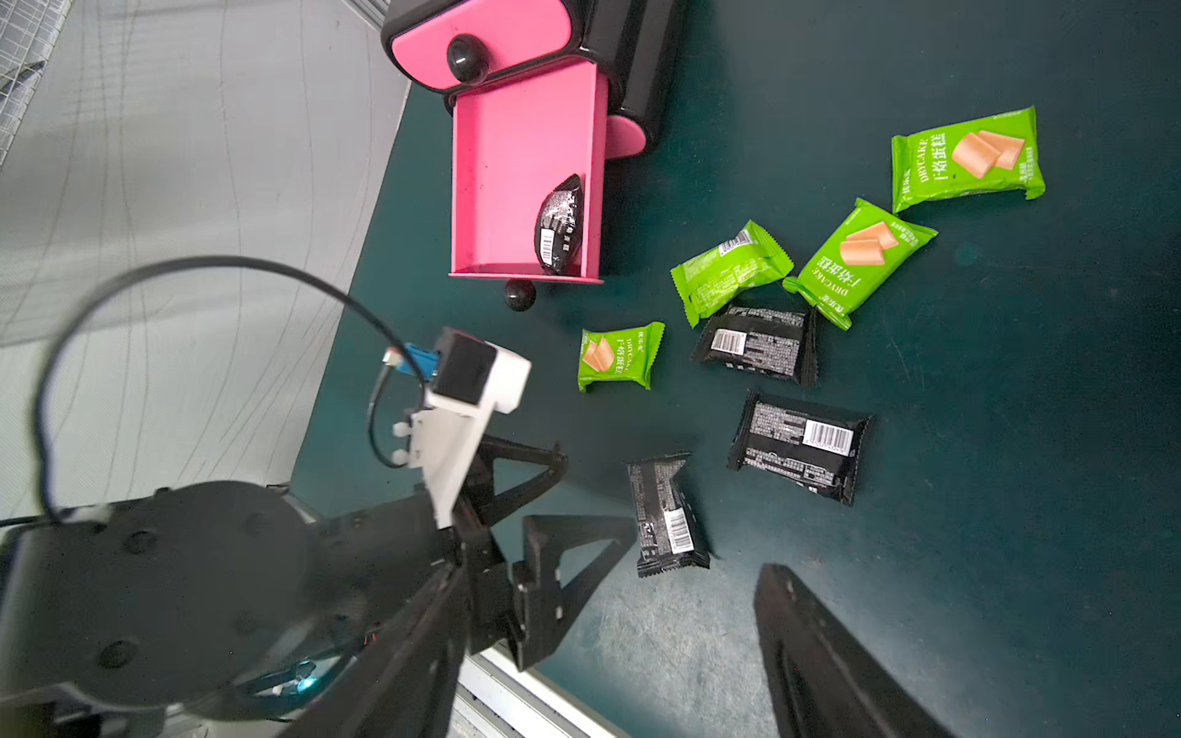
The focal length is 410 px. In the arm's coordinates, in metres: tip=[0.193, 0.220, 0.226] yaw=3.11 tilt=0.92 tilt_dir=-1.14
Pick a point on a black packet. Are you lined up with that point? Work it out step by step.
Black packet: pixel (797, 439)
Spot straight below the gripper: (773, 544)
Error right in the picture ≈ 0.024 m
Error up in the picture ≈ 0.063 m
Picture right, in the arm's axes = (cos(yaw), sin(yaw)) = (cos(3.11), sin(3.11)) = (-1.000, 0.032)
Picture up, in the arm's axes = (-sin(yaw), cos(yaw)) = (-0.032, -1.000)
Move = error right × picture right + error up × picture up = 0.024 × (-1.000, 0.032) + 0.063 × (-0.032, -1.000) = (-0.026, -0.062) m
Target = tip + move = (0.193, 0.220) + (-0.026, -0.062) = (0.167, 0.158) m
Distance to move = √((-0.026)² + (-0.062)²) = 0.067 m
Lined up (within 0.02 m)? 0.067 ≥ 0.02, so no
